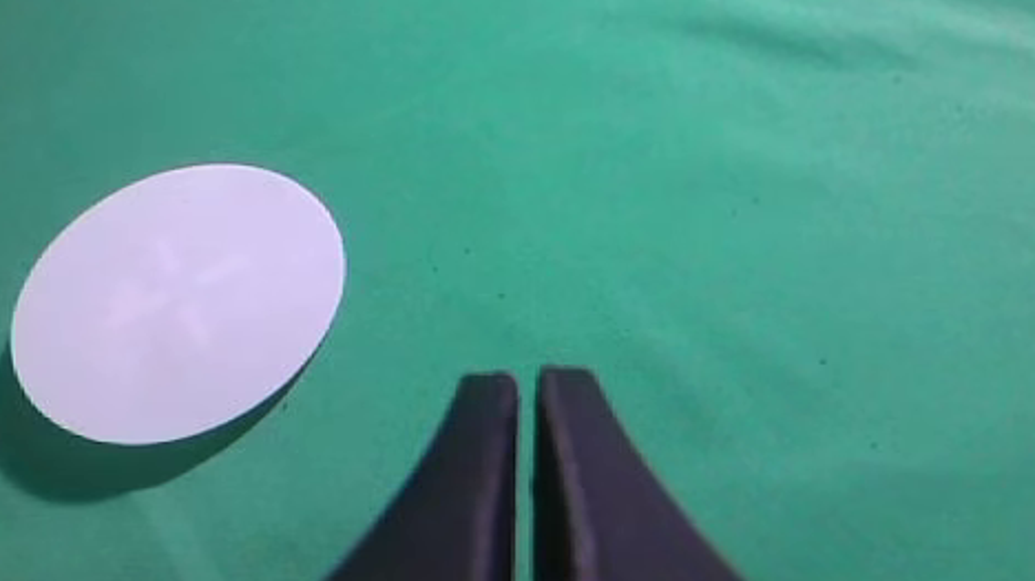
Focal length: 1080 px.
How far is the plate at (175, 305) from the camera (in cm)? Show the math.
True span ≈ 11.7 cm
Edge pixels: (19, 383), (334, 226)
Span in the image = √((334 − 19)² + (383 − 226)²) = 352 px
Depth = focal length × true span ÷ span in the image = 1080 × 11.7 ÷ 352 = 35.9 cm
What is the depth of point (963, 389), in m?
0.305
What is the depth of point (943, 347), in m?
0.314
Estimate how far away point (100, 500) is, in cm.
35.1
